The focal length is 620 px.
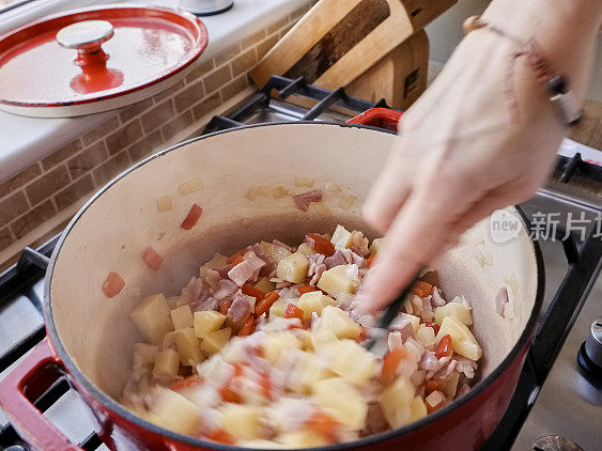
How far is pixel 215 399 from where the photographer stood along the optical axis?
1.85ft

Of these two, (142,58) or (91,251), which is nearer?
(91,251)

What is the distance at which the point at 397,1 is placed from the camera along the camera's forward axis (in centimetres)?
102

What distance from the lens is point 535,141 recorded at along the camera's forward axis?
1.43ft

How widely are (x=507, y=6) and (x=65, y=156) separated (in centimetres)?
70

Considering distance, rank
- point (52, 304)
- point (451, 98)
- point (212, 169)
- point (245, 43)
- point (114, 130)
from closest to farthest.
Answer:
1. point (451, 98)
2. point (52, 304)
3. point (212, 169)
4. point (114, 130)
5. point (245, 43)

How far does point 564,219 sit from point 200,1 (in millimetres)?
753

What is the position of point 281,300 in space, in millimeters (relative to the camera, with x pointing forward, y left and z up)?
(743, 23, -90)

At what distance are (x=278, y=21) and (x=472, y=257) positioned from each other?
2.41ft

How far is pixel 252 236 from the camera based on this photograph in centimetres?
87

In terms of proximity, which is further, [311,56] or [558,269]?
[311,56]

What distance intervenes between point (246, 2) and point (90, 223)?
734 millimetres

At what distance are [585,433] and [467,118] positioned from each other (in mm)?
399

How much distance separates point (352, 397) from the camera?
1.69 ft

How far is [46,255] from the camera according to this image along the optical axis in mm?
842

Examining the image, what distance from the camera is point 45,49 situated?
3.42ft

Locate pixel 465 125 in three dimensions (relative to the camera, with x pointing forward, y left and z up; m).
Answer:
(0.43, -0.11, 0.07)

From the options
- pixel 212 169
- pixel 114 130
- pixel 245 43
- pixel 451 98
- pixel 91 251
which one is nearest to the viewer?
pixel 451 98

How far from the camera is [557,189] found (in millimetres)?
932

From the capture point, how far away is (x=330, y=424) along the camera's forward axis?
489 mm

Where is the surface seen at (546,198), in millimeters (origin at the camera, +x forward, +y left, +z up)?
(922, -365, 40)

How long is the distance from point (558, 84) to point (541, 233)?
48 cm
